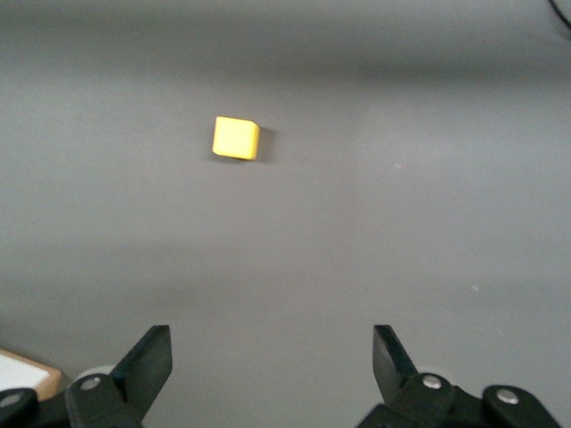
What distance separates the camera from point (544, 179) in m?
0.52

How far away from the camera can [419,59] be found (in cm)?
50.0

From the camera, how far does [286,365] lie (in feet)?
1.89

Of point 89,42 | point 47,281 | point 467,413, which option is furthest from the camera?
point 47,281

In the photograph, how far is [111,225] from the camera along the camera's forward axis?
21.42 inches

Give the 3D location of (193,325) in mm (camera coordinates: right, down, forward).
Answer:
(-156, 181, 568)

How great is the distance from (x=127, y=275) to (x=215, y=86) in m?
0.33

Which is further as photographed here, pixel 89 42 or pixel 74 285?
pixel 74 285

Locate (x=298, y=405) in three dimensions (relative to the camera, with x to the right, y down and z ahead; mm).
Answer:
(18, 325, 587)

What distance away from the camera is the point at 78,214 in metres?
0.54

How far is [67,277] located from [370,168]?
51.6 cm

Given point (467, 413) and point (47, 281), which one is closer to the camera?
point (467, 413)

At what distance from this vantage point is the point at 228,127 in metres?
0.47

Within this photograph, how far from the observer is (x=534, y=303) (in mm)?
554

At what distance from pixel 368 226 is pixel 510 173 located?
231mm

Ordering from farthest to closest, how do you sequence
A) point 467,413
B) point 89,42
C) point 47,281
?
point 47,281 → point 89,42 → point 467,413

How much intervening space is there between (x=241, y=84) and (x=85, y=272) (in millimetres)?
390

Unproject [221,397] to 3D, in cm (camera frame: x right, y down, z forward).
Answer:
(-11.3, 31.1, 58.7)

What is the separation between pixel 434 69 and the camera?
1.645 ft

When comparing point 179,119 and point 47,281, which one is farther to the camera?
point 47,281

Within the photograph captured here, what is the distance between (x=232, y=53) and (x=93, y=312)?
1.540 ft

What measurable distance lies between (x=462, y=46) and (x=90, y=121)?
56.3 cm

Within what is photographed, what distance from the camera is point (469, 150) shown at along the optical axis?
51.8cm
